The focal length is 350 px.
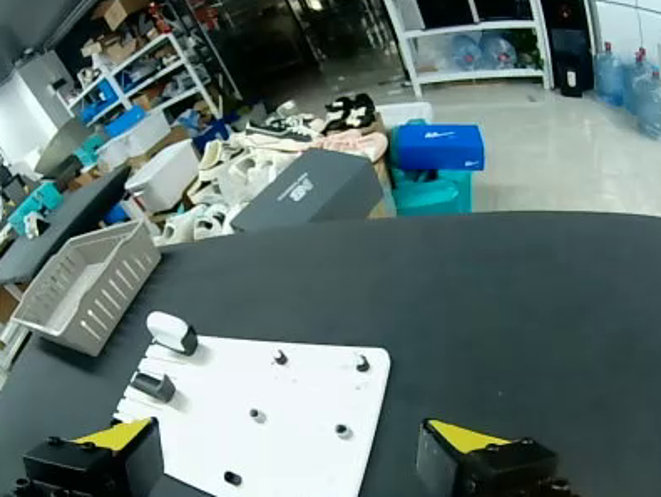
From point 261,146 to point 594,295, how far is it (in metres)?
1.090

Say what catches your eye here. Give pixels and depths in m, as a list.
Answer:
- case [168,332]: 0.341 m

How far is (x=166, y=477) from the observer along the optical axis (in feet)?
0.836

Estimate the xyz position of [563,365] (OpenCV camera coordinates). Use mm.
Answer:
(191, 86, 229)

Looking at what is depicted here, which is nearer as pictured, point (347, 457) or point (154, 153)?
point (347, 457)

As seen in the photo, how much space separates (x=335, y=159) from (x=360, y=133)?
1.134 ft

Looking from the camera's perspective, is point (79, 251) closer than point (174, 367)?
No

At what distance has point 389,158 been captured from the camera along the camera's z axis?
1265mm

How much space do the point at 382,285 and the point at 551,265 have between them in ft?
0.586

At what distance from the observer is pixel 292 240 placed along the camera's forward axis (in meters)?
0.469

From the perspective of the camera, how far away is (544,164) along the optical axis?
64.62 inches

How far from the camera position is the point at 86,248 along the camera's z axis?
0.657 meters

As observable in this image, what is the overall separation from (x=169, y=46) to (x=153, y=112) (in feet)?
3.784

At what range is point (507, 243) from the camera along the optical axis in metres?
0.342

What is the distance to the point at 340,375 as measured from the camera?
0.285 meters

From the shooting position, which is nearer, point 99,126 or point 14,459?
point 14,459

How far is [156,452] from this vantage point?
8.5 cm

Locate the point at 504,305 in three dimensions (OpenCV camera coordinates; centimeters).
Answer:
(15.9, 4.7, 29.1)
